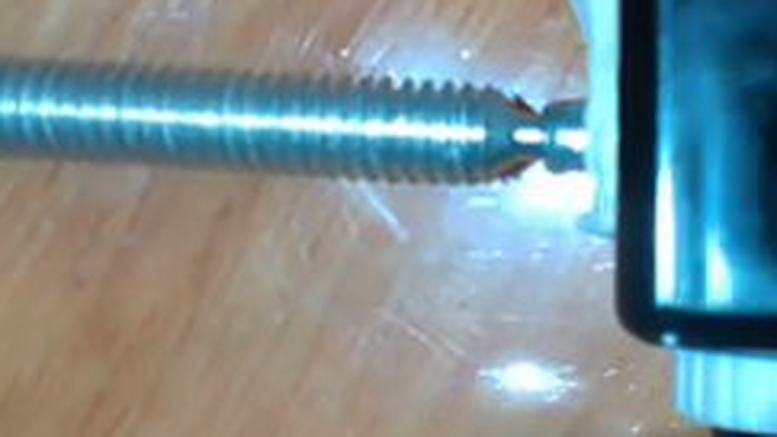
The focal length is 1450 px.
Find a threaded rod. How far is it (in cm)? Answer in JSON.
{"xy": [319, 126], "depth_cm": 20.4}
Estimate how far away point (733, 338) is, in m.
0.141
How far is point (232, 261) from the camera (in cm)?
23.1
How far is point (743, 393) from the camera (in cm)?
14.2
